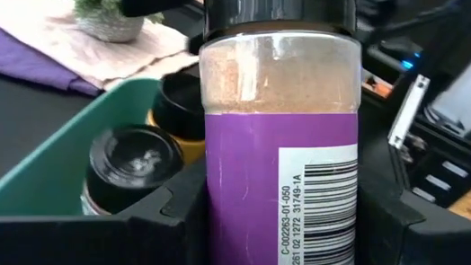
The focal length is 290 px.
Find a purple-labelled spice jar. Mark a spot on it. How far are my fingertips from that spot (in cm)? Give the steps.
Where the fingertips would meet: pixel (263, 164), depth ≈ 11.0 cm
Purple-labelled spice jar: pixel (280, 128), depth ≈ 6.6 cm
Forward = object depth − fingertip depth = 6.6 − 11.0 = -4.4 cm
Right of the fingertips ≈ 0.0 cm
Down from the fingertips ≈ -1.6 cm
Straight-line distance = √(forward² + right² + down²) = √((-4.4)² + 0.0² + (-1.6)²) = 4.7 cm
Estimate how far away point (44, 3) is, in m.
0.413
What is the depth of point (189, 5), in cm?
67.2
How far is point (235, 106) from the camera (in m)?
0.070
